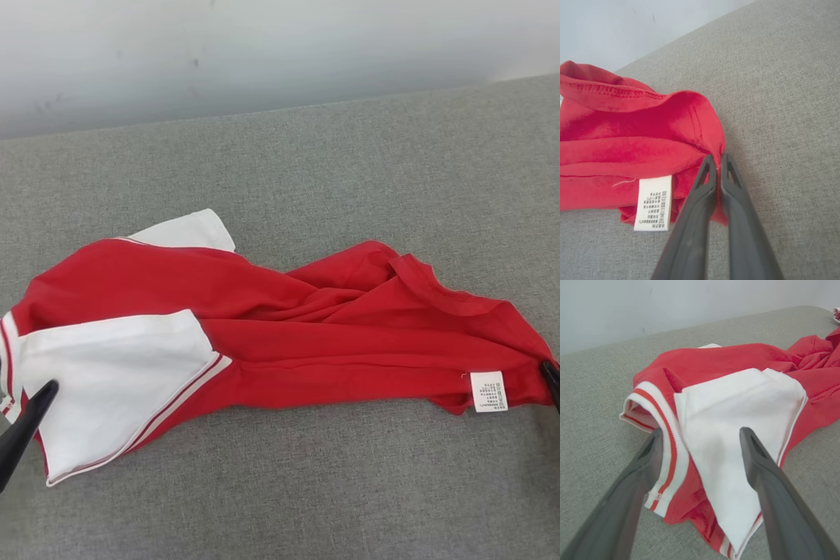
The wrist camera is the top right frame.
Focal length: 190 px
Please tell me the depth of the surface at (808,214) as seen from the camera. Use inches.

approx. 3.0 inches

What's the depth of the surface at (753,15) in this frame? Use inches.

approx. 6.1 inches

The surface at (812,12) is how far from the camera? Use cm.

approx. 12.4 centimetres

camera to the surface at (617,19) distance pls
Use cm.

approx. 49.6 centimetres

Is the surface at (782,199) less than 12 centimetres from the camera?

yes

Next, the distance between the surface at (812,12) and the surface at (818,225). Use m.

approx. 0.141 metres

